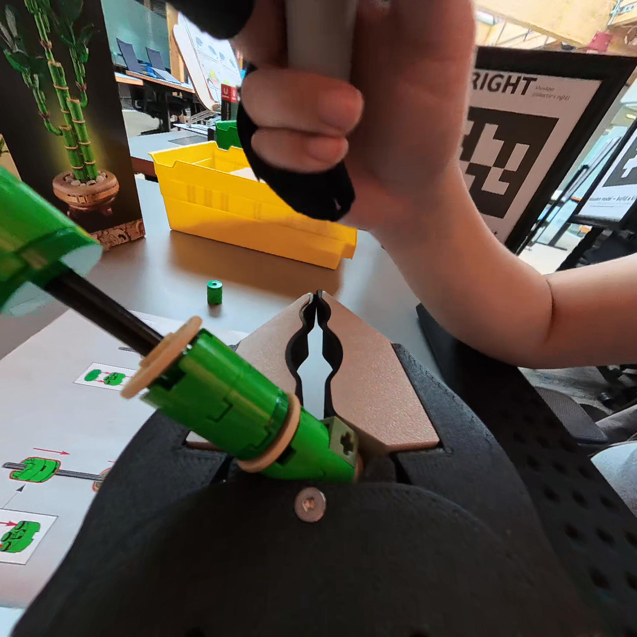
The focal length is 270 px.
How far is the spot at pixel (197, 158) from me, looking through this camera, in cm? Roughly 45.8 centimetres.
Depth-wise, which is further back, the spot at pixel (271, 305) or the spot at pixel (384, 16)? The spot at pixel (271, 305) is more distant.
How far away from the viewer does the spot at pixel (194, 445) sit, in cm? 6.5 centimetres or so.
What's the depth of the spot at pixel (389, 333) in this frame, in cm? Maybe 33.0 centimetres.
